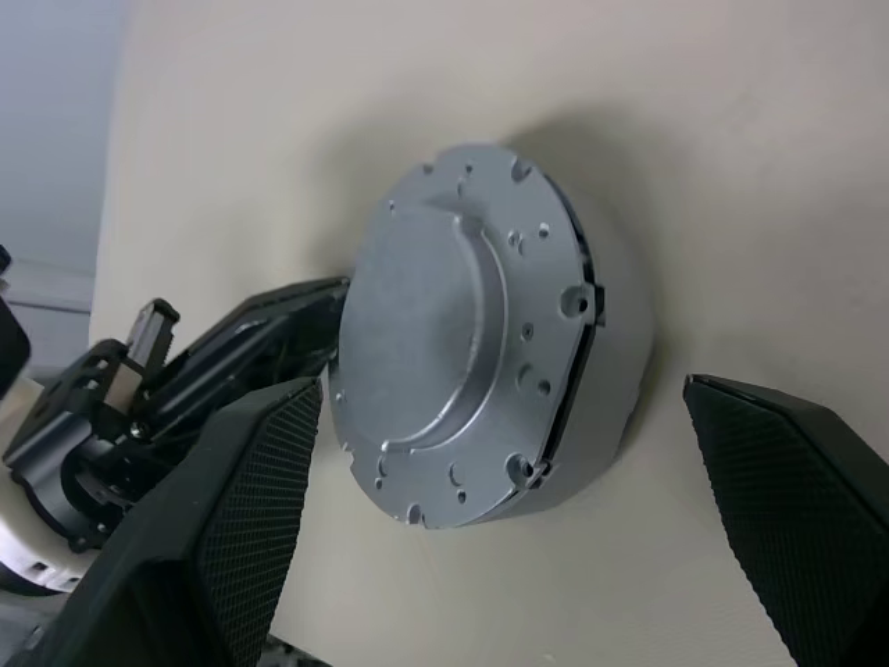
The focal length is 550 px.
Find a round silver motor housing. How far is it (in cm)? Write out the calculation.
Location: (497, 325)
Endpoints: (442, 527), (541, 171)
Size in the image = √((541 − 442)² + (527 − 171)²) = 370 px
Real size ≈ 7.7 cm
Distance from the camera = focal length × real size / size in the image = 550 × 7.7 / 370 = 11.4 cm
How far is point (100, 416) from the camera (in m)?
0.151
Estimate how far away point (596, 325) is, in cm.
10.0
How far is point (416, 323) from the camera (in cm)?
12.7
